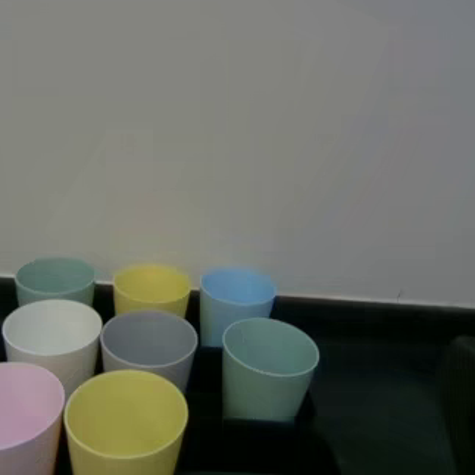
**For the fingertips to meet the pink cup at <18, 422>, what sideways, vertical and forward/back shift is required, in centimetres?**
About 12.6 cm to the left, 19.7 cm down and 14.4 cm forward.

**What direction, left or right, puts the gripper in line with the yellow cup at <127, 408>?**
Left, that's it.

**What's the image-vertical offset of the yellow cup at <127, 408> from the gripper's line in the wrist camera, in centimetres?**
About 18.9 cm down.

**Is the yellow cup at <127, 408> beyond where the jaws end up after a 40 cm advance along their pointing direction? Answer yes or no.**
No

